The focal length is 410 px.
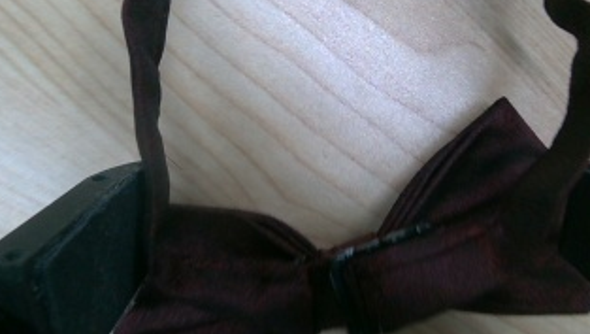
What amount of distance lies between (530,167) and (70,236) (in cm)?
9.2

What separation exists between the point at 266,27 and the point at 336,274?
6.4 cm

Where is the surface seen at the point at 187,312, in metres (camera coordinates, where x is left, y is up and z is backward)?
(0.024, -0.032, -0.094)

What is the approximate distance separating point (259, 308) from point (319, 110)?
51 mm

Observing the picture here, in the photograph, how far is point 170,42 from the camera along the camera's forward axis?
0.349ft

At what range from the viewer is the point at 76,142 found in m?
0.109

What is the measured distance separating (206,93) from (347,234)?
0.175 feet

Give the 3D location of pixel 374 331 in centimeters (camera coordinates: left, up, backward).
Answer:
(-1.9, -3.8, -9.5)

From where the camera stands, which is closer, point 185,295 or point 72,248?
point 72,248

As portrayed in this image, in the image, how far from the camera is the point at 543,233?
8.8 cm

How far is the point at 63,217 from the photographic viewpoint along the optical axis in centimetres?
6.7

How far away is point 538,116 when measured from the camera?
10.6cm

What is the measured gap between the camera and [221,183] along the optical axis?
111 millimetres

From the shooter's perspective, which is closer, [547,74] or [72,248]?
[72,248]

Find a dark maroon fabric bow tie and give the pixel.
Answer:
(342,289)

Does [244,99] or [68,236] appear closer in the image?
[68,236]

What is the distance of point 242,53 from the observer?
10.7 cm

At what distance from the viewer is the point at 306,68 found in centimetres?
10.7
